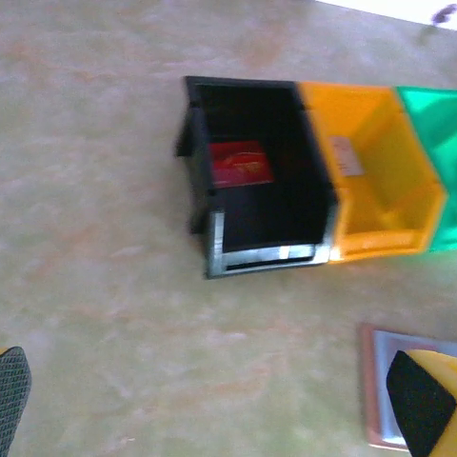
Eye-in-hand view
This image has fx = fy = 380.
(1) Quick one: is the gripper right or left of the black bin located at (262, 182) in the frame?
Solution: left
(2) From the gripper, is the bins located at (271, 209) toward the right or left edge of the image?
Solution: right
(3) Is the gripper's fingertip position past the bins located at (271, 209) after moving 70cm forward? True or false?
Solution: true
